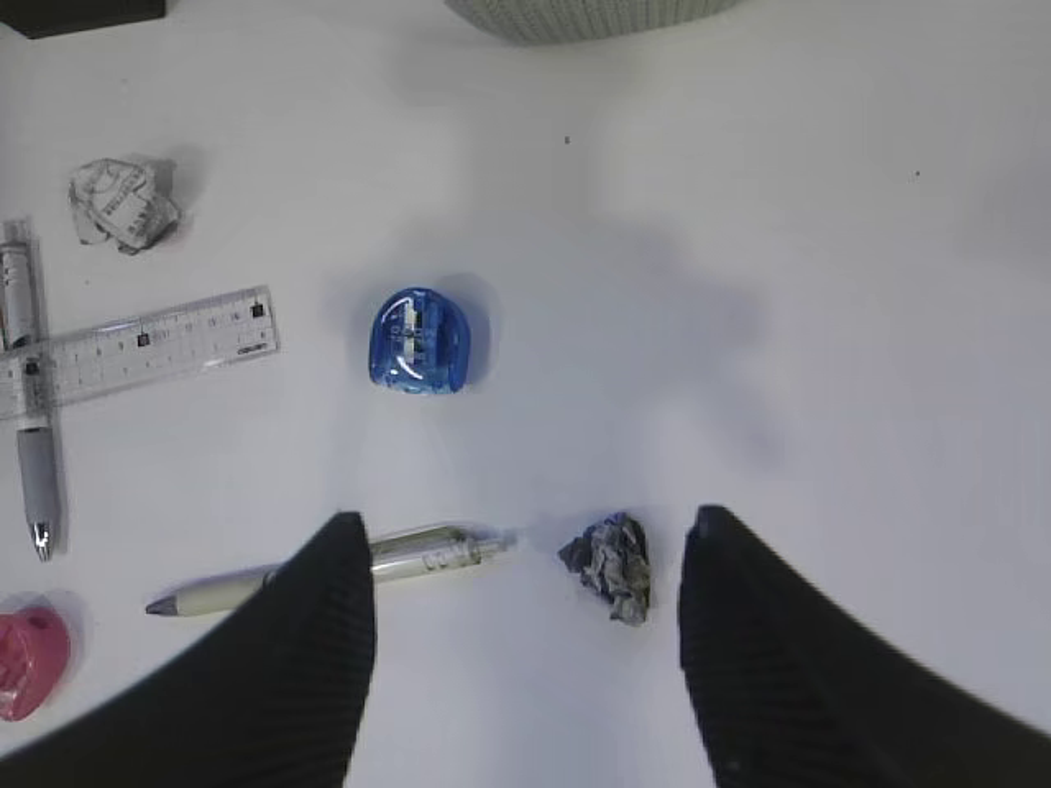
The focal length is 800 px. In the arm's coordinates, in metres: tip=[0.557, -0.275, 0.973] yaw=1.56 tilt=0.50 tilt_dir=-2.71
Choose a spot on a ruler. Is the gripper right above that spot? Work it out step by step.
Ruler: pixel (206, 335)
Where the gripper would land: (621, 441)
Offset right in the image ≈ -0.173 m
Offset up in the image ≈ 0.041 m
Image right, in the arm's axes = (cos(yaw), sin(yaw)) = (cos(1.56), sin(1.56)) = (0.011, 1.000)
Image up, in the arm's axes = (-sin(yaw), cos(yaw)) = (-1.000, 0.011)
Move = offset right × image right + offset up × image up = -0.173 × (0.011, 1.000) + 0.041 × (-1.000, 0.011) = (-0.043, -0.173) m
New position = tip + move = (0.557, -0.275) + (-0.043, -0.173) = (0.514, -0.448) m
Length of the move = √((-0.043)² + (-0.173)²) = 0.178 m
Lined up (within 0.02 m)? 0.178 ≥ 0.02, so no
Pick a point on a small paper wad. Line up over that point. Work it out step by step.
Small paper wad: pixel (119, 204)
Where the gripper would land: (621, 441)
Offset right in the image ≈ -0.202 m
Offset up in the image ≈ 0.095 m
Image right, in the arm's axes = (cos(yaw), sin(yaw)) = (cos(1.56), sin(1.56)) = (0.011, 1.000)
Image up, in the arm's axes = (-sin(yaw), cos(yaw)) = (-1.000, 0.011)
Move = offset right × image right + offset up × image up = -0.202 × (0.011, 1.000) + 0.095 × (-1.000, 0.011) = (-0.097, -0.201) m
New position = tip + move = (0.557, -0.275) + (-0.097, -0.201) = (0.460, -0.476) m
Length of the move = √((-0.097)² + (-0.201)²) = 0.223 m
Lined up to begin with (within 0.02 m)? 0.223 ≥ 0.02, so no
